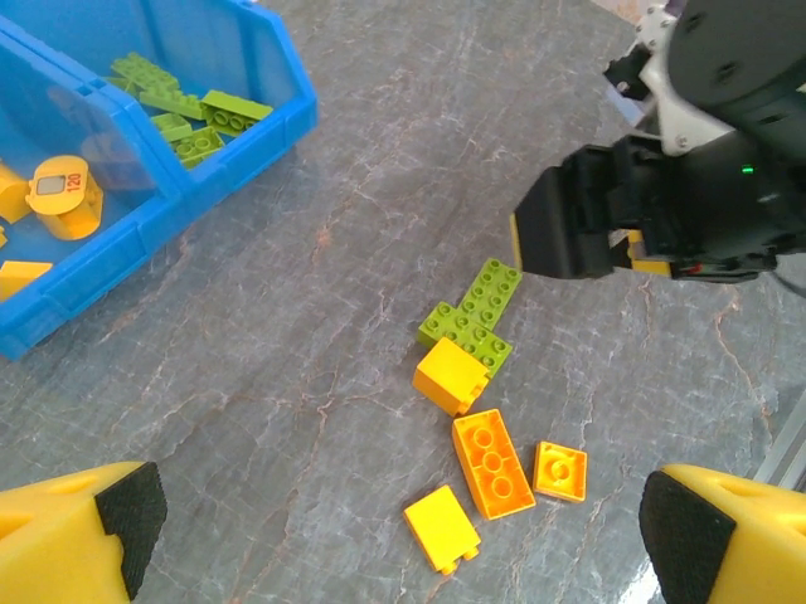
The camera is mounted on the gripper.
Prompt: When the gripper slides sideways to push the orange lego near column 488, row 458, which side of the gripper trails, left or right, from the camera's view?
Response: left

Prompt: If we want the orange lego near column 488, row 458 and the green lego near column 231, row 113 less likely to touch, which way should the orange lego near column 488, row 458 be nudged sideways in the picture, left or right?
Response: right

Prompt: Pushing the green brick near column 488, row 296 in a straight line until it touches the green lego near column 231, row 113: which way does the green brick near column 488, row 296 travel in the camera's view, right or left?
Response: left

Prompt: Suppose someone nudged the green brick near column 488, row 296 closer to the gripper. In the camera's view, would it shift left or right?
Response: left

